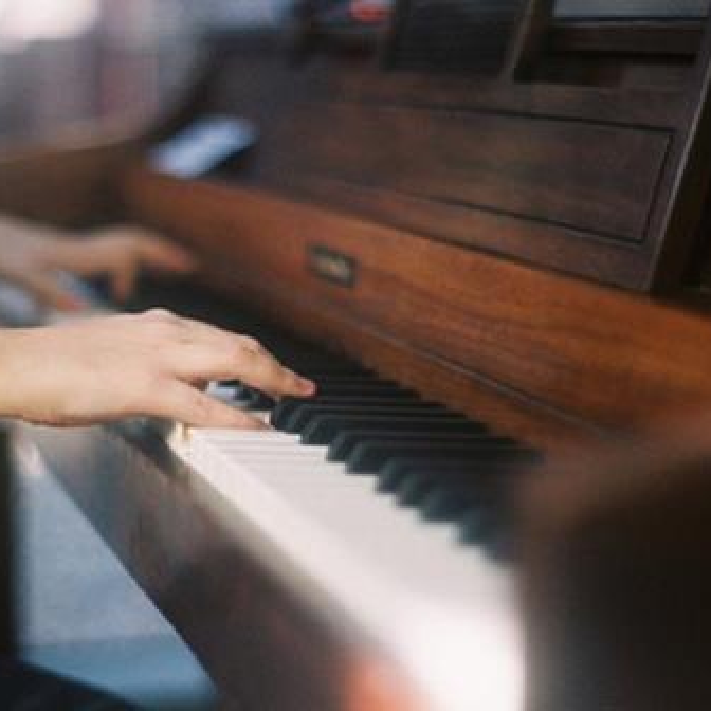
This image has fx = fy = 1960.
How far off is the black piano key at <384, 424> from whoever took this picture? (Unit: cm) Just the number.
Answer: 96.1
